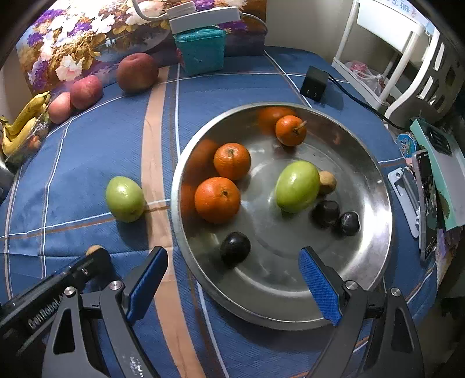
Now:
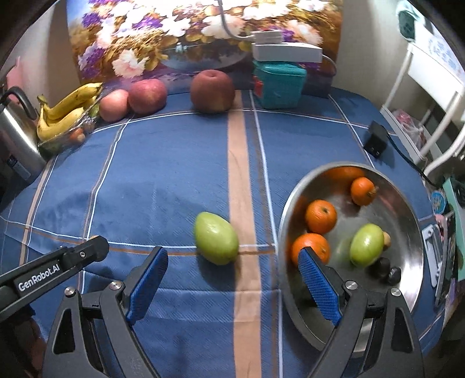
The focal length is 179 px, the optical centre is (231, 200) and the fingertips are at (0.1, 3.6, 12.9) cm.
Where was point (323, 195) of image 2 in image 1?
[240, 141]
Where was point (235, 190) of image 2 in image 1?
[147, 153]
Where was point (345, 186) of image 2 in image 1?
[271, 129]
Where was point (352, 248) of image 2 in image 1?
[276, 191]
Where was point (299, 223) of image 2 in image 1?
[206, 171]
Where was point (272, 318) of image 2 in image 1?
[188, 278]
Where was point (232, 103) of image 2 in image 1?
[155, 79]
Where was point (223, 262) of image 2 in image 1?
[130, 219]
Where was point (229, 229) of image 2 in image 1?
[131, 186]
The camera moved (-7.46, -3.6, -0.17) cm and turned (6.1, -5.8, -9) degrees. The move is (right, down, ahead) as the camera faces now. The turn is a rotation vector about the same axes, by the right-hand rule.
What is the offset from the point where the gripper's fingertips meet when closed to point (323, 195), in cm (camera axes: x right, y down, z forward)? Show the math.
Match in image 1: (240, 141)
Lens distortion: too large to triangulate
Estimated depth ≈ 19.6 cm
Right of the camera ≈ 11.2 cm
Down from the camera ≈ -0.5 cm
Offset = (right, down, depth) − fingertips = (11.2, -0.5, 19.6) − (0.1, 3.6, 12.9) = (11.1, -4.1, 6.7) cm
Is that point where the fingertips would close? no
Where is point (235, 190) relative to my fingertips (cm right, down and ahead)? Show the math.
Match in image 1: (147, 153)
Lens distortion: too large to triangulate
Estimated depth ≈ 20.3 cm
Right of the camera = (x − centre x) × depth ÷ focal length = (235 − 231) × 20.3 ÷ 179 = 0.5 cm
Down from the camera = (y − centre y) × depth ÷ focal length = (190 − 200) × 20.3 ÷ 179 = -1.1 cm
Offset = (right, down, depth) − fingertips = (0.5, -1.1, 20.3) − (0.1, 3.6, 12.9) = (0.4, -4.7, 7.4) cm
Is that point where the fingertips would close? no
